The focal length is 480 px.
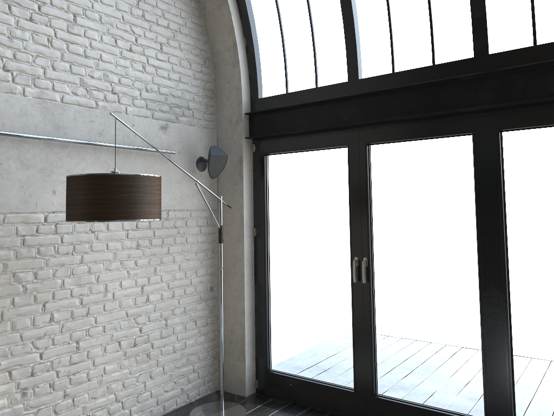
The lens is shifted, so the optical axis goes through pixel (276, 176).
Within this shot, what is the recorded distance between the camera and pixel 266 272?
4488 mm

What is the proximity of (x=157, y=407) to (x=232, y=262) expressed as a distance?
1.37 m

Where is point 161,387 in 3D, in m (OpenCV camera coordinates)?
(-0.98, 1.78, 4.05)

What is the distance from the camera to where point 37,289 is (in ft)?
10.7

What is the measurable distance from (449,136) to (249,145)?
6.18ft

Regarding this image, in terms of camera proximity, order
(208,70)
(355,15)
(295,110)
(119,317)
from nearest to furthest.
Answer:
(119,317) < (355,15) < (295,110) < (208,70)

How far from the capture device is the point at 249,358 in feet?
14.6

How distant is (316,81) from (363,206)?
120 cm

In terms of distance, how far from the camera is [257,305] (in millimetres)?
4527

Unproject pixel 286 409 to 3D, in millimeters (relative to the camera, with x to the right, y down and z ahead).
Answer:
(81, 1997, 4119)

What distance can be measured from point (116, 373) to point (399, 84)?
316 cm

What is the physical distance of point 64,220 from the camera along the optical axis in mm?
3435

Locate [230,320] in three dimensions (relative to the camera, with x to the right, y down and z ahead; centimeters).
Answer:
(-44, 137, 454)

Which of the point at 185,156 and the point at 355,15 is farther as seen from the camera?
the point at 185,156

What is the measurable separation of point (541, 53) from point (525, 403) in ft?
9.74

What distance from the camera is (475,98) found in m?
3.40

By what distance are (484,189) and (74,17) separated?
3.26 metres

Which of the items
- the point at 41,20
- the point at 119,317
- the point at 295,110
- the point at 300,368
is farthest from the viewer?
the point at 300,368

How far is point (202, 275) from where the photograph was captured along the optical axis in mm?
4504

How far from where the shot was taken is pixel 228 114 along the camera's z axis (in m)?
4.68

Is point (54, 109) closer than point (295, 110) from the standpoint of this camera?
Yes

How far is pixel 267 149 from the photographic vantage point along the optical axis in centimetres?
454

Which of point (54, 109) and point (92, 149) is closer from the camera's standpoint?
point (54, 109)
